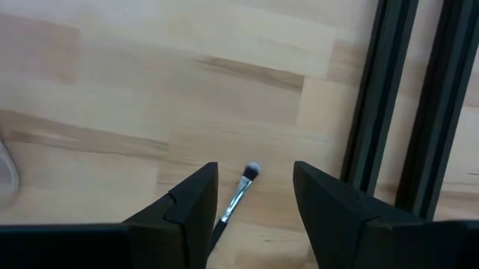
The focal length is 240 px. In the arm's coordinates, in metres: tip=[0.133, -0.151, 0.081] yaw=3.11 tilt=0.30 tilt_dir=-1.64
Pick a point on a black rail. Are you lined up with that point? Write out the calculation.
Black rail: at (378, 112)
Where the gripper would land: (249, 147)
Offset right in the image ≈ 0.101 m
Offset up in the image ≈ 0.030 m
Image right, in the arm's axes = (cos(yaw), sin(yaw)) = (cos(3.11), sin(3.11)) = (-1.000, 0.032)
Image up, in the arm's axes = (-sin(yaw), cos(yaw)) = (-0.032, -1.000)
Move = offset right · image right + offset up · image up = 0.101 · (-1.000, 0.032) + 0.030 · (-0.032, -1.000) = (-0.102, -0.027) m
Target = tip + move = (0.133, -0.151) + (-0.102, -0.027) = (0.031, -0.178) m
Distance to move = √((-0.102)² + (-0.027)²) = 0.106 m
Lined up (within 0.02 m)? 0.106 ≥ 0.02, so no
